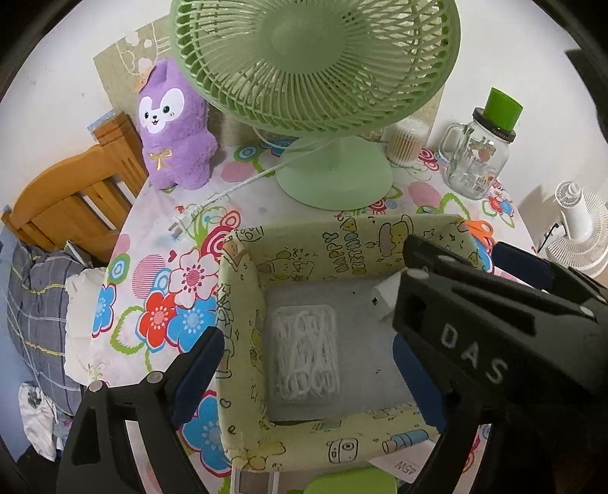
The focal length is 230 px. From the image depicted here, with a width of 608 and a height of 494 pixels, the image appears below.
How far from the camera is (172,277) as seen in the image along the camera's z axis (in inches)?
10.06

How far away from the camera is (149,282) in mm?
253

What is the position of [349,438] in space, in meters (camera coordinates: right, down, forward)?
(0.025, 0.101, 0.108)

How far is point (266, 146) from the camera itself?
36.8 cm

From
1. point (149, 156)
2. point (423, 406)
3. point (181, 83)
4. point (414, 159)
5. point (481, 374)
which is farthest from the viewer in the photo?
point (414, 159)

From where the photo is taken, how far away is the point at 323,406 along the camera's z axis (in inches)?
7.11

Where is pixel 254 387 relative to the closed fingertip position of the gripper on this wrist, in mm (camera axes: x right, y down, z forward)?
(-37, 52, 17)

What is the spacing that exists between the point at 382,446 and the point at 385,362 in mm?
111

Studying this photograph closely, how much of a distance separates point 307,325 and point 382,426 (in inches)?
4.25

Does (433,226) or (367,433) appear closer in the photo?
(367,433)

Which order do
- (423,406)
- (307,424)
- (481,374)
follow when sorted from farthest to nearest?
(307,424), (423,406), (481,374)

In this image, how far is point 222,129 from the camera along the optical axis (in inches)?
13.62

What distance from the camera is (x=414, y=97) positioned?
134 millimetres

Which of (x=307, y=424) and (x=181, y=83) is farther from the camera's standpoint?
(x=181, y=83)

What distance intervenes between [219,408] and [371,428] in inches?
3.73

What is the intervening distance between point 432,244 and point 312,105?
0.127 m

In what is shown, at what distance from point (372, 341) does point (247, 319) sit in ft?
0.390

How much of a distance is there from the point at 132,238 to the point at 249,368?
11.64 inches

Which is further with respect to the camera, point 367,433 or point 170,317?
point 170,317

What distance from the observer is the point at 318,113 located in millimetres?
150

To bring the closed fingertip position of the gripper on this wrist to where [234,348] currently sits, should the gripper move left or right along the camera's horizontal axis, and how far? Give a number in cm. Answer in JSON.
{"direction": "left", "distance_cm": 4.4}

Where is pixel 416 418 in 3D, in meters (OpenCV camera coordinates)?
(0.072, 0.100, 0.117)

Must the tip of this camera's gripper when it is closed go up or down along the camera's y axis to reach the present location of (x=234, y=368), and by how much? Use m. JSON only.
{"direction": "down", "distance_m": 0.027}

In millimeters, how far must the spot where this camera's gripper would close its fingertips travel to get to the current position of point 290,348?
72

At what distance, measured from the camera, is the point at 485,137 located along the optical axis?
0.696 ft

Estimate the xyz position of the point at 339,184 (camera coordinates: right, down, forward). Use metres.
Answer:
(0.043, -0.108, 0.295)

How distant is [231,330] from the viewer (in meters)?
0.136
